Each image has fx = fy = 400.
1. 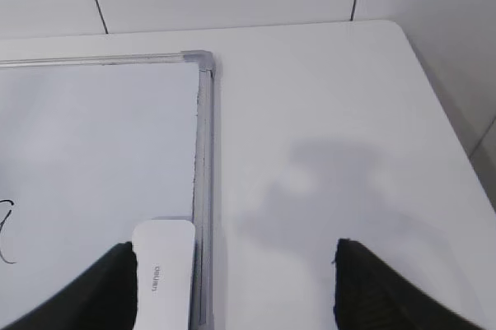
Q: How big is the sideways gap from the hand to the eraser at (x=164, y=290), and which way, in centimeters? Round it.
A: 6 cm left
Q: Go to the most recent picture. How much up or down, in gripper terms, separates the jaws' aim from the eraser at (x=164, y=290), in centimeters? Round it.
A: 16 cm down
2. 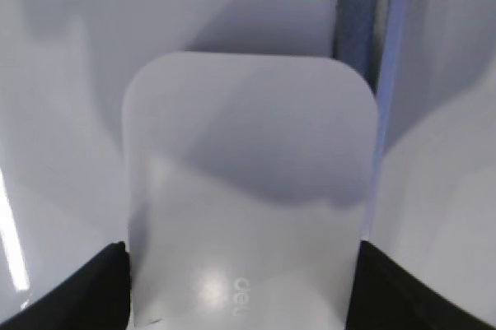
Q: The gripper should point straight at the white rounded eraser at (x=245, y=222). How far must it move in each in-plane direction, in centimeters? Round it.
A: 0 cm right, 2 cm up
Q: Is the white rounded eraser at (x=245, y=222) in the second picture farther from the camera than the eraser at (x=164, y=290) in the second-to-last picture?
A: No
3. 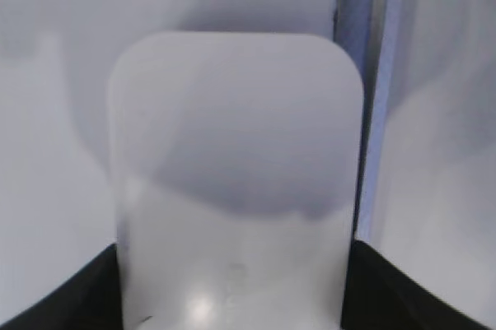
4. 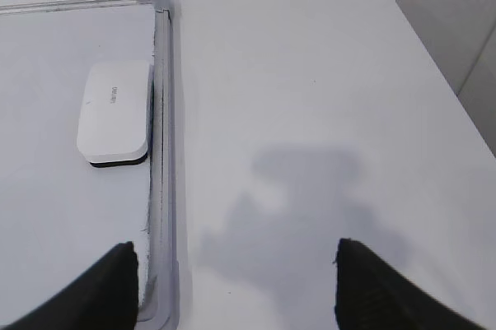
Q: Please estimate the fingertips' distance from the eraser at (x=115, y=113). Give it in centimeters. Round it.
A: ~29 cm
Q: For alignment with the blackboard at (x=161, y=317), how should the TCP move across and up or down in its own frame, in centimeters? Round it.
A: 5 cm left, 13 cm down
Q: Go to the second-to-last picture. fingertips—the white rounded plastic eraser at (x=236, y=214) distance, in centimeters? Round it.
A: ~3 cm
